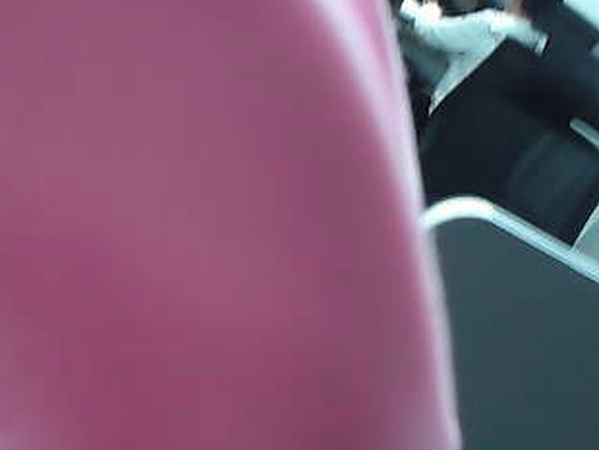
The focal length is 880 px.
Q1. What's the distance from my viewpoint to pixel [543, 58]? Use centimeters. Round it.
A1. It's 185cm away.

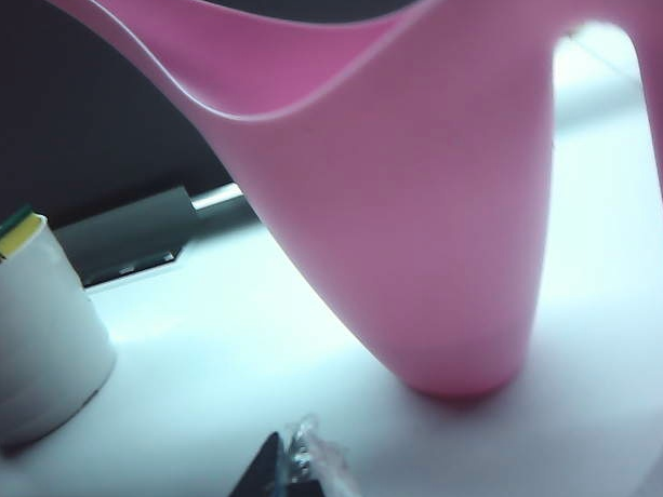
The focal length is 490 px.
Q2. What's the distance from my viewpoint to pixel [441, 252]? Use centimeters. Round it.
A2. It's 19cm away.

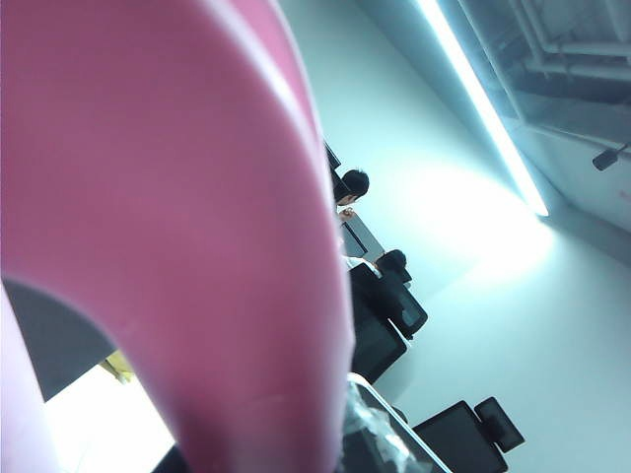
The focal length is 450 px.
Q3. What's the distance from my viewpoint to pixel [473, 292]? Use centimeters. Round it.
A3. It's 347cm away.

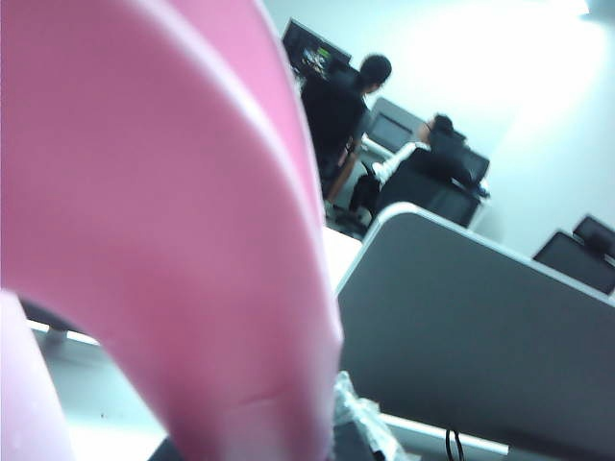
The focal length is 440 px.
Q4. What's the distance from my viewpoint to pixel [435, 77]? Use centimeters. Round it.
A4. It's 337cm away.

